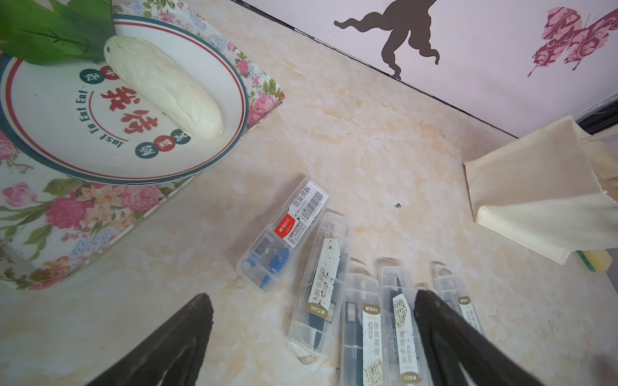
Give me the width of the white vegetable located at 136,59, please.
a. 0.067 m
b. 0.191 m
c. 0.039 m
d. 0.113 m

c

